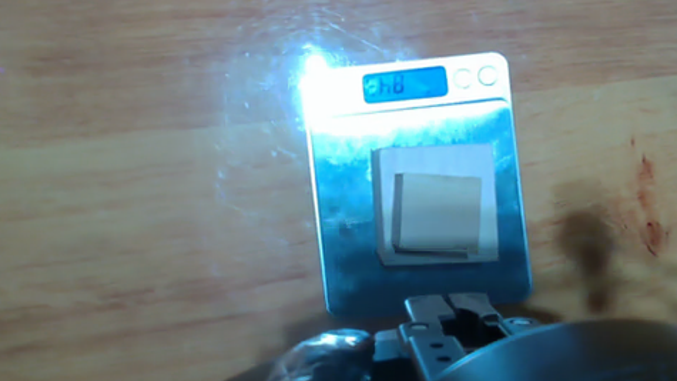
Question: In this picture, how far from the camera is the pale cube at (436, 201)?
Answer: That's 9.7 inches.

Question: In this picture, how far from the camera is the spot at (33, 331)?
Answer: That's 13.4 inches.

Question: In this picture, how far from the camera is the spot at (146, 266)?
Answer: That's 13.4 inches.

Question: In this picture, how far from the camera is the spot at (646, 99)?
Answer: That's 13.3 inches.

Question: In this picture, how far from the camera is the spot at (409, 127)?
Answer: That's 12.7 inches.

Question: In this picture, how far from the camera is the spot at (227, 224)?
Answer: That's 13.3 inches.

